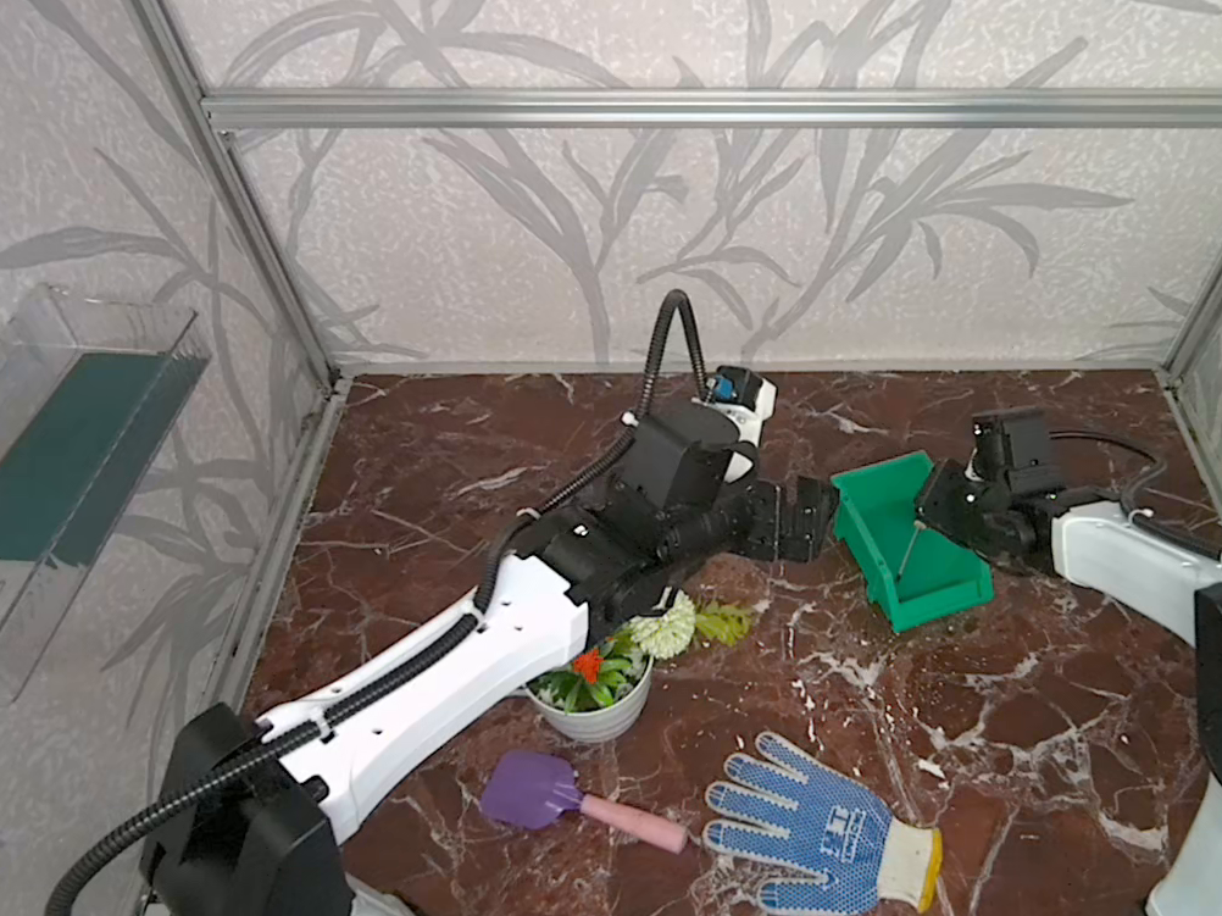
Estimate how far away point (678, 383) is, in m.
1.226
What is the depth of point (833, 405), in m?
1.204
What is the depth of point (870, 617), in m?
0.996
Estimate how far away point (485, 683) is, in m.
0.503
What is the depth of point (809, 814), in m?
0.854
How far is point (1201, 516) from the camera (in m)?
1.091
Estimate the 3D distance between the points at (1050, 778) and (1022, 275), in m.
0.627
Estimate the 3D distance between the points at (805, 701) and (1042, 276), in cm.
64.1
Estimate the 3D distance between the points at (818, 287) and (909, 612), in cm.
45.3
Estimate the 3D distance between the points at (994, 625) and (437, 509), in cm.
66.6
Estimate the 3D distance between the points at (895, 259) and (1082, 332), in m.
0.304
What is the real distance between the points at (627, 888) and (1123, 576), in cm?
51.7
